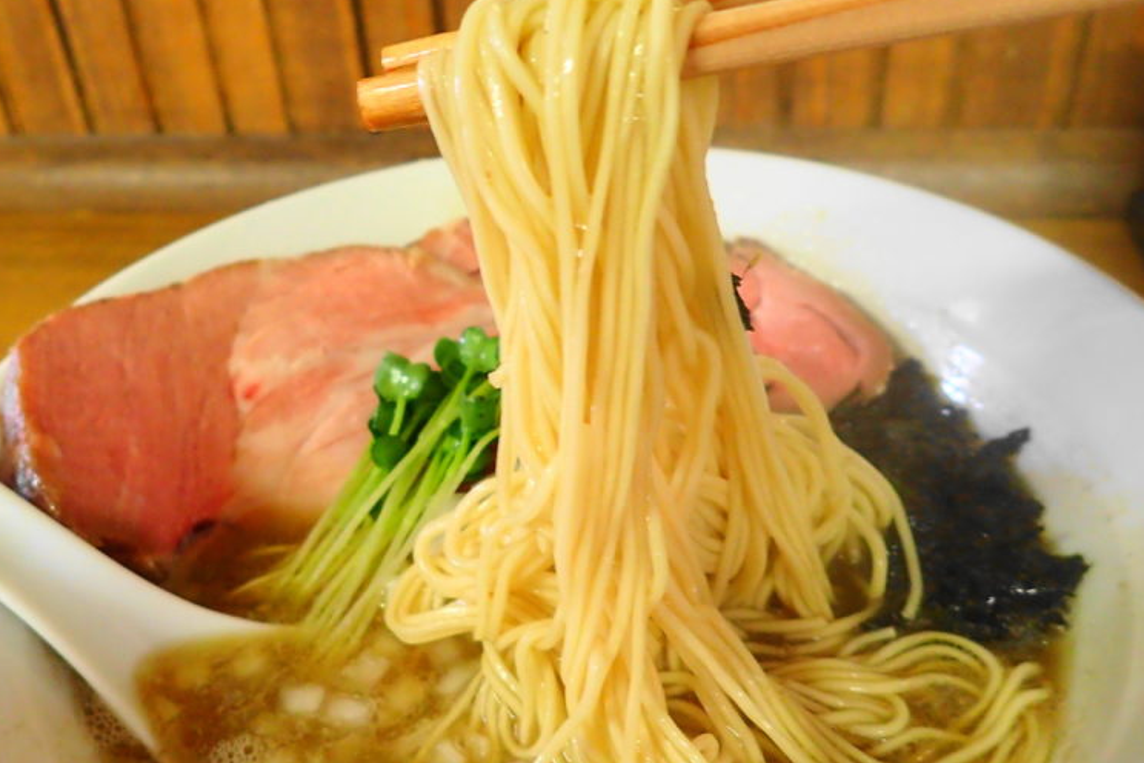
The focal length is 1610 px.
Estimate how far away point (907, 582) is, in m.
0.26
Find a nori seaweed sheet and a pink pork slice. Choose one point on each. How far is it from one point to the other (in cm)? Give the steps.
Nori seaweed sheet: pixel (963, 519), depth ≈ 26.7 cm
Pink pork slice: pixel (219, 396), depth ≈ 30.2 cm
Difference in the image plane ≈ 13.0 cm
Depth difference = 30.2 − 26.7 = 3.5 cm
Total distance = √(difference in the image plane² + depth difference²) = √(13.0² + 3.5²) = 13.5 cm
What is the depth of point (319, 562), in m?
0.28
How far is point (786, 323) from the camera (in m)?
0.30
